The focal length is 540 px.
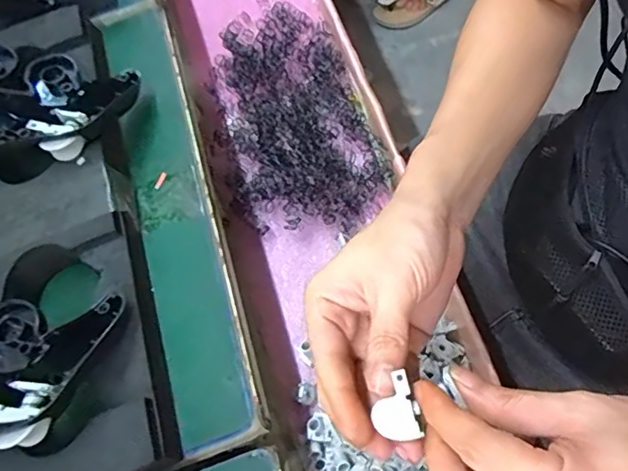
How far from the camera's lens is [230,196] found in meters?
0.53

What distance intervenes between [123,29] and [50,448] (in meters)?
0.37

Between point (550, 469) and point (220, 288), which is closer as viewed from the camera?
point (550, 469)

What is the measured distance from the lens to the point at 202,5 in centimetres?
66.3

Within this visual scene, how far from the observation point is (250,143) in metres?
0.55

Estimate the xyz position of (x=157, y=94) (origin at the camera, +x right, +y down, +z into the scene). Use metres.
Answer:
(-0.126, -0.119, 0.503)

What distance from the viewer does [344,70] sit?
1.843 ft

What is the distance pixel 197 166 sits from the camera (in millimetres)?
452

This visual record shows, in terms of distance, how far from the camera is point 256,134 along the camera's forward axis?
1.825 feet

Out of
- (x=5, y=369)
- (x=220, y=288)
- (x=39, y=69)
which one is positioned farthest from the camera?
(x=39, y=69)

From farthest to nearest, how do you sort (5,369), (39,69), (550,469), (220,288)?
1. (39,69)
2. (220,288)
3. (5,369)
4. (550,469)

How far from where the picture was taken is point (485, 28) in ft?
1.30

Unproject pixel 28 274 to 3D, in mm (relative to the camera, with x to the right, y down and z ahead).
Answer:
(-192, 29, 424)

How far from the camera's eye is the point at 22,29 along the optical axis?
52.4 centimetres

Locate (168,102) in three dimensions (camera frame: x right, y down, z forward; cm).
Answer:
(-11.7, -11.3, 50.3)

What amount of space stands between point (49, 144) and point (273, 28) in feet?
0.94

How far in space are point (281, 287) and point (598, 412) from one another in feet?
1.05

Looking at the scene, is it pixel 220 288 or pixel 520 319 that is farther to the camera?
pixel 520 319

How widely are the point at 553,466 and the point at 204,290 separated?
267 mm

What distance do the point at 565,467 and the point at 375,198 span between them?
0.33 metres

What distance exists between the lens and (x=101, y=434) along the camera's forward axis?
0.34 meters

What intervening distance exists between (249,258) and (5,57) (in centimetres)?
23.5

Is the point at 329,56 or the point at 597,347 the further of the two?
the point at 329,56
